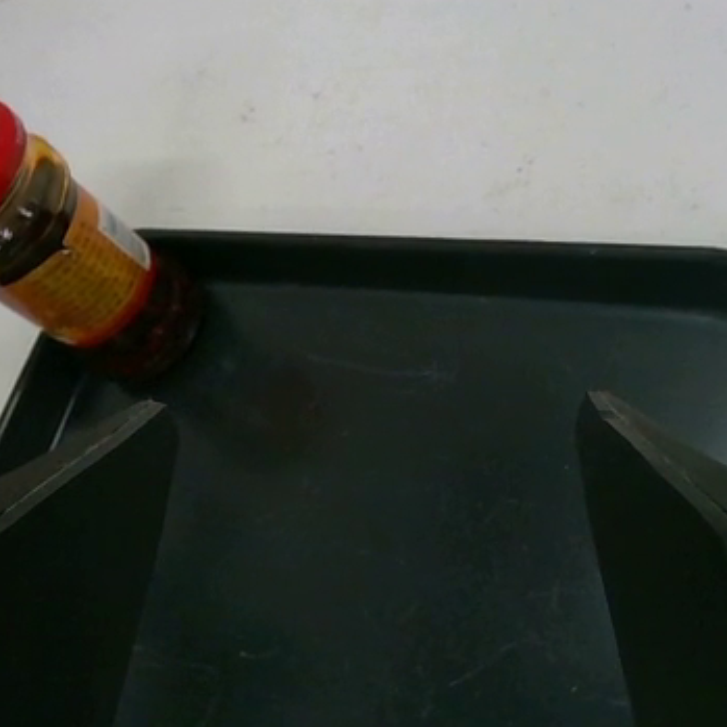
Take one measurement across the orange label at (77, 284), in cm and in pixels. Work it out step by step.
Actual size ≈ 5.4 cm
Edge pixels: (42, 327), (127, 227)
Apparent size = √((127 - 42)² + (327 - 227)²) = 131 px
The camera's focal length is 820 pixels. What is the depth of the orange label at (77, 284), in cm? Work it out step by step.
Distance from the camera = focal length · actual size / apparent size = 820 · 5.4 / 131 = 33.8 cm
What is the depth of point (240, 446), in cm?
35.7
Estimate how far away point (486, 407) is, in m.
0.325
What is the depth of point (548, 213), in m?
0.358
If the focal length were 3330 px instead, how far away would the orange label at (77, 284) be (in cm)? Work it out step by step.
Distance from the camera = focal length · actual size / apparent size = 3330 · 5.4 / 131 = 137.3 cm
